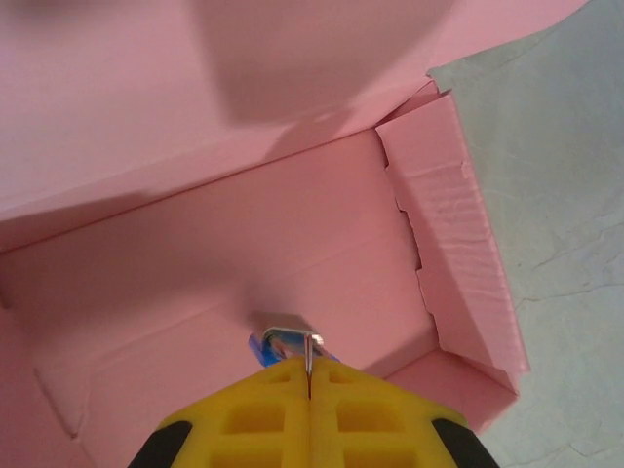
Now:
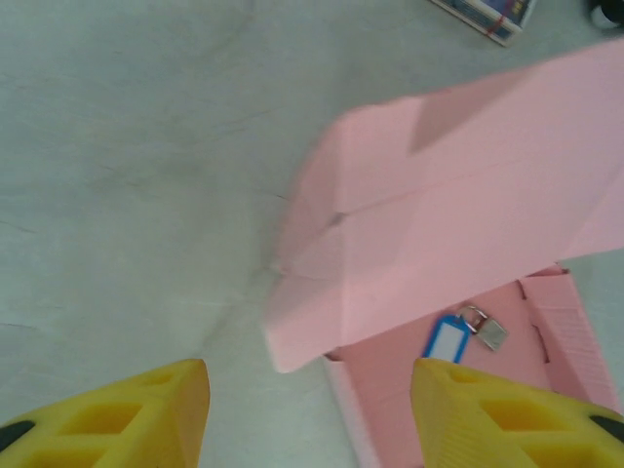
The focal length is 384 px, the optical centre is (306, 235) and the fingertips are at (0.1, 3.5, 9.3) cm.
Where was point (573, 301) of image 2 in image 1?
[456, 149]
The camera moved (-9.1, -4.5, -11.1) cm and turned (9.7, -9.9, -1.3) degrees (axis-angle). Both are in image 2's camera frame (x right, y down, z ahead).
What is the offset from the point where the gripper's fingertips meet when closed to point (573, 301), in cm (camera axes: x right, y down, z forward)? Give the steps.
Same point in image 1: (456, 149)
Lens distortion: small
Without the rotation = (456, 149) rotated by (-9.7, 9.9, 1.3) degrees = (536, 215)
Parallax in y = 215 - 301 = -86 px
Pixels from centre = 215 - 235 = -20 px
Depth = (focal length * move down - pixels from centre * move ahead) / parallax = (384 * (-4.5) - (-20) * (-11.1)) / (-86) = (-1728 - 222) / (-86) = -1950 / (-86) = 22.7 cm
Right of the camera: about 16.0 cm
Down from the camera: about 4.0 cm
Offset = (right, down, depth) - fingertips = (16.0, 4.0, 22.7) - (0.1, 3.5, 9.3) = (15.9, 0.5, 13.4) cm
Between the fingers? no
